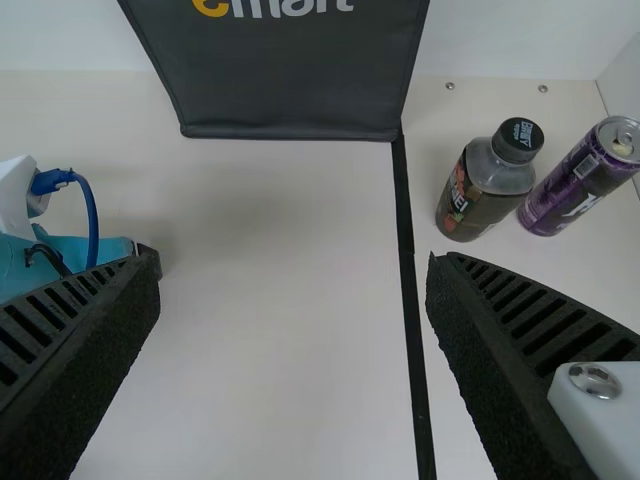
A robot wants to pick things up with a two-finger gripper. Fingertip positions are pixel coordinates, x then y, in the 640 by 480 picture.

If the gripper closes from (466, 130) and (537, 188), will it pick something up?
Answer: Yes

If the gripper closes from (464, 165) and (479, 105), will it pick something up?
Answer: No

